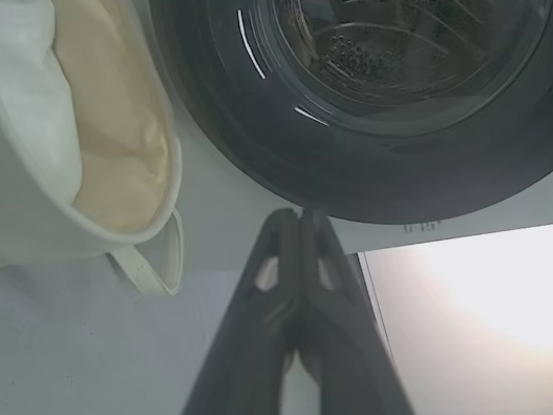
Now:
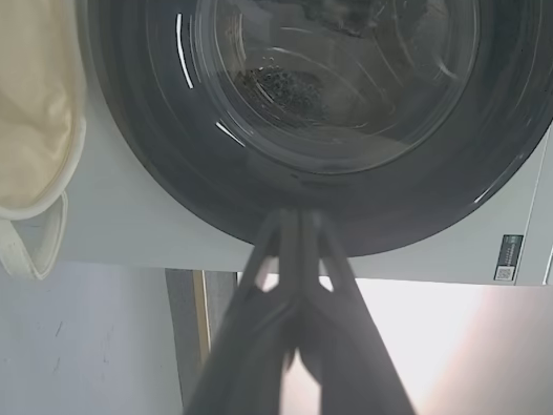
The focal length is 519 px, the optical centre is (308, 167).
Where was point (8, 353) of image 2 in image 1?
[170, 366]
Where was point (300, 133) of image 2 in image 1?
[387, 101]
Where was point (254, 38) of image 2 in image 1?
[318, 19]
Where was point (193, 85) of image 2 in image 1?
[266, 77]
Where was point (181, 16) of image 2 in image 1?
[240, 12]
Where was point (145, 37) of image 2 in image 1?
[215, 46]
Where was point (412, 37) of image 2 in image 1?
out of view
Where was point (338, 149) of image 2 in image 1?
[429, 107]
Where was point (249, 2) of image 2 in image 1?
out of view
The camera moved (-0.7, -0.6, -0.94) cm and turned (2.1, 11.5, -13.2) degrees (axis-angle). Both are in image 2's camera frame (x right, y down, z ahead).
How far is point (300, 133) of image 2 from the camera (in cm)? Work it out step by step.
In image 1: (387, 101)
Lens distortion: small
Without the rotation = (387, 101) rotated by (-2.1, -11.5, 13.2) degrees = (294, 128)
Parallax in x = 294 - 300 = -6 px, too small to triangulate
Depth: about 59.8 cm
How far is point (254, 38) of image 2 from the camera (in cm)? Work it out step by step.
In image 1: (318, 19)
Lens distortion: small
Without the rotation = (318, 19) rotated by (-2.1, -11.5, 13.2) degrees = (246, 32)
Parallax in x = 246 - 254 = -8 px, too small to triangulate
Depth: about 58.9 cm
